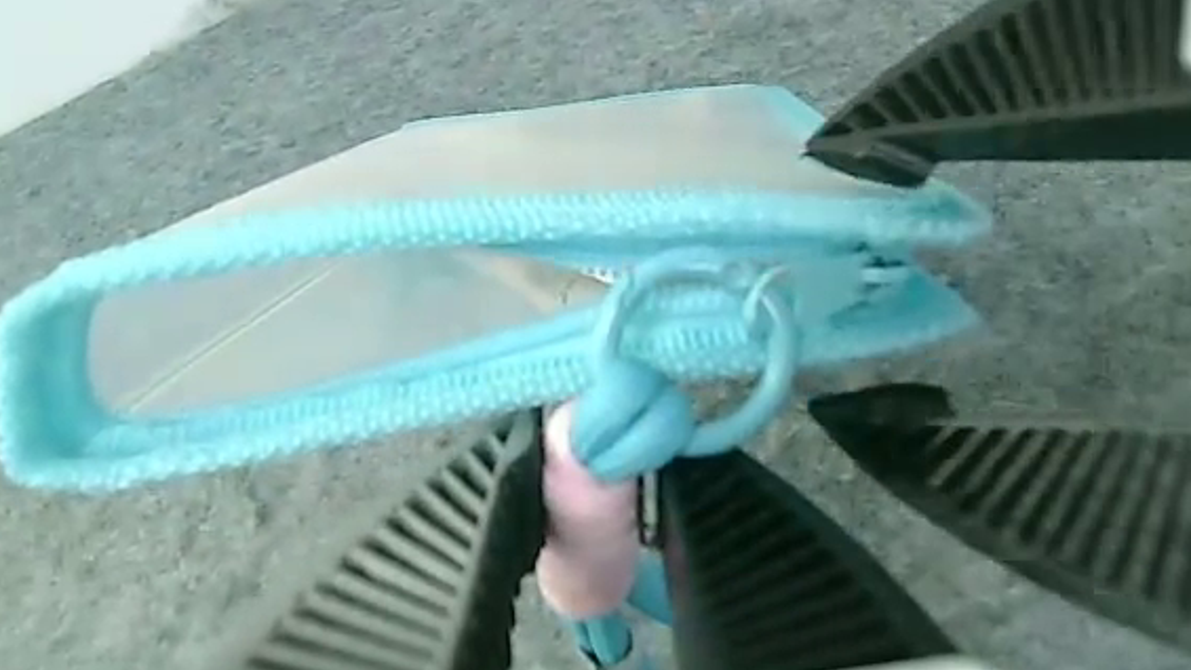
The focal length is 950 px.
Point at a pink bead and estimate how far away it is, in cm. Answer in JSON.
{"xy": [587, 561], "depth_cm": 12.2}
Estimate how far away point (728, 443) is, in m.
0.114
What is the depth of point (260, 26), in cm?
36.4
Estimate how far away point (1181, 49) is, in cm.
9.9
